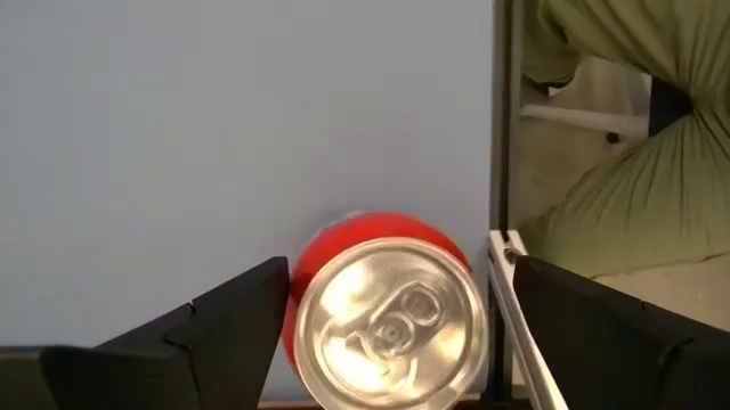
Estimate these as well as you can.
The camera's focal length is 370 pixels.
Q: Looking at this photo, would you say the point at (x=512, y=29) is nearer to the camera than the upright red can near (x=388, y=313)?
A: No.
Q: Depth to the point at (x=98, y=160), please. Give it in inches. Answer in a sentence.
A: The point at (x=98, y=160) sits about 8.0 inches away.
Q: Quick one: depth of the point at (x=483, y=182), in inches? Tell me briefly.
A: Estimated at 9.5 inches.
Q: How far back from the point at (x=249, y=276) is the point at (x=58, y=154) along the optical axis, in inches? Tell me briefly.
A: About 4.3 inches.
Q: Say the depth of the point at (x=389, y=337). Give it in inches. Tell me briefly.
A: Approximately 4.1 inches.
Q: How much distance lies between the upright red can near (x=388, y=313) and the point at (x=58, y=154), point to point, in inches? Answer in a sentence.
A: I'd say 8.2 inches.
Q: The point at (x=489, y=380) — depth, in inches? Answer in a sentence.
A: I'd say 9.5 inches.
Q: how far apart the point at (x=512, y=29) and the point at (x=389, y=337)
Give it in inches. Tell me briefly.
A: About 8.7 inches.
